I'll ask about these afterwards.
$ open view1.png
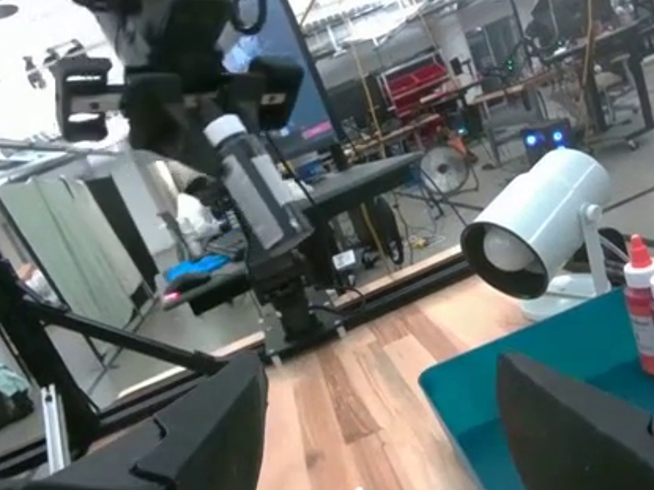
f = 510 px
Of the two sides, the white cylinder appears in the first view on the right.
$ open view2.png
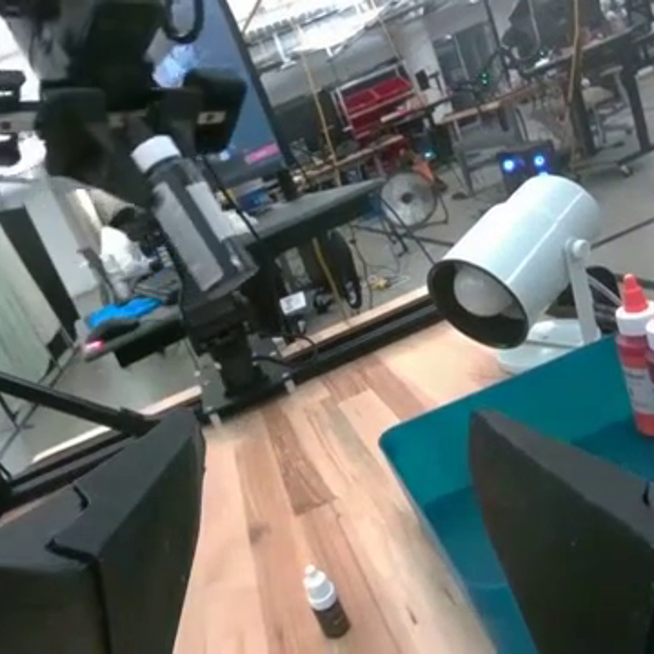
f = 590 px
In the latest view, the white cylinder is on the right.
